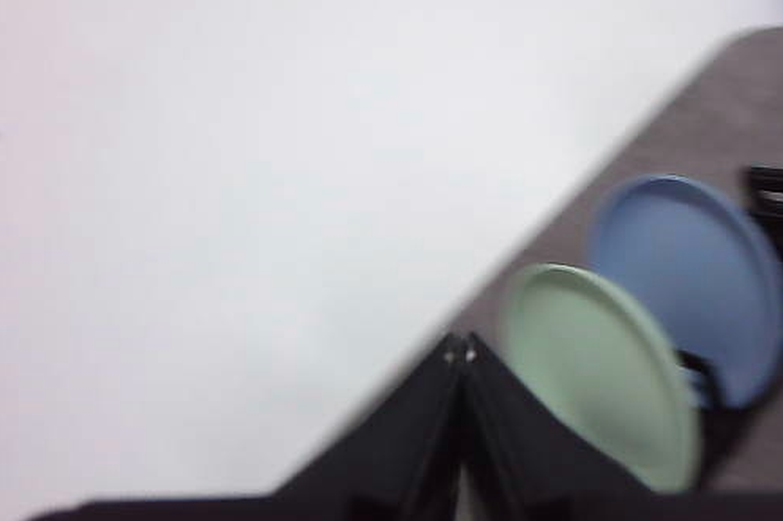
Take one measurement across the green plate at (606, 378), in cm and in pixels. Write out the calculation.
Real span ≈ 19.5 cm
Opposite edges: (514, 276), (698, 460)
Span in pixels = √((698 − 514)² + (460 − 276)²) = 260 px
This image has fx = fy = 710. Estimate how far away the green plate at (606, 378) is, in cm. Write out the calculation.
Depth = focal length × real span ÷ span in pixels = 710 × 19.5 ÷ 260 = 53.2 cm
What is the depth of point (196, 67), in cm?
70.9
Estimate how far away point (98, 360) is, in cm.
69.4
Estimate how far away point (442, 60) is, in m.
0.866
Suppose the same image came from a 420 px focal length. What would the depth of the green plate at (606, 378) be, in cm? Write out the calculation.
Depth = focal length × real span ÷ span in pixels = 420 × 19.5 ÷ 260 = 31.5 cm
